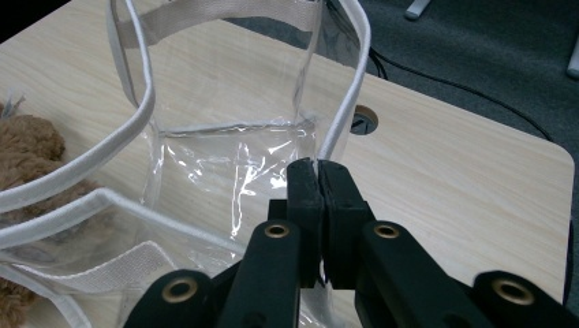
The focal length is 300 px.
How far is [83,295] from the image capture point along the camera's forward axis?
280 millimetres

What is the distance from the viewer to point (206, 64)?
1.427ft

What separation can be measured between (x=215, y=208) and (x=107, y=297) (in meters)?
0.129

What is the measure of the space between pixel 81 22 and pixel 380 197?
54.6cm

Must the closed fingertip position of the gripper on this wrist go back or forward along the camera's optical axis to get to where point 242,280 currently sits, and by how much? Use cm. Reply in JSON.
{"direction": "back", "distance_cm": 5.7}

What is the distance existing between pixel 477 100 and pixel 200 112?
4.164 feet

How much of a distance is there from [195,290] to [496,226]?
0.353m

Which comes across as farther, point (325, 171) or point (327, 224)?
point (325, 171)

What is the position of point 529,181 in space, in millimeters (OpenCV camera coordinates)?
(277, 20, 340)

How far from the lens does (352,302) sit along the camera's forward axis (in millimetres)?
276

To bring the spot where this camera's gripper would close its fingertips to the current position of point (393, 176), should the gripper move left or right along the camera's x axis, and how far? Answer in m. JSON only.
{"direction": "right", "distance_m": 0.113}

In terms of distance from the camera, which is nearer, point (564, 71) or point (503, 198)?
point (503, 198)

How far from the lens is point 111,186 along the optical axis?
1.113 ft

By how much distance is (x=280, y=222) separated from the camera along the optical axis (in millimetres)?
75

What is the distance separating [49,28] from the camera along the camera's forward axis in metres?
0.482

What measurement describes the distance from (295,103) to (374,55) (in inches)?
44.49

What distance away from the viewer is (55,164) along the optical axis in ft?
0.915

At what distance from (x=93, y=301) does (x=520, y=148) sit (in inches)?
19.68

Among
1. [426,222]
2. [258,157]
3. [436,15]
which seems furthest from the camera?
[436,15]

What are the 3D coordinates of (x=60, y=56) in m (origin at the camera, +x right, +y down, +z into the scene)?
(-0.347, -0.163, 0.448)

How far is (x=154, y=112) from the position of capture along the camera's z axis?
392 millimetres

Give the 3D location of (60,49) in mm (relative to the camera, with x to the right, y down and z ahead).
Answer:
(-353, -176, 456)

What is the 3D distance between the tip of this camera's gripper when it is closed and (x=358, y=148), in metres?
0.264

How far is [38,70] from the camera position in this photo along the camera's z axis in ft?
1.421

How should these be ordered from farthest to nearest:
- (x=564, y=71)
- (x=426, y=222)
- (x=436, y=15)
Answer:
(x=436, y=15)
(x=564, y=71)
(x=426, y=222)

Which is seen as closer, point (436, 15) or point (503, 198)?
point (503, 198)

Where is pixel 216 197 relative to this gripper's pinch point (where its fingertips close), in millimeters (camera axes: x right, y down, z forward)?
(-90, 31, 221)
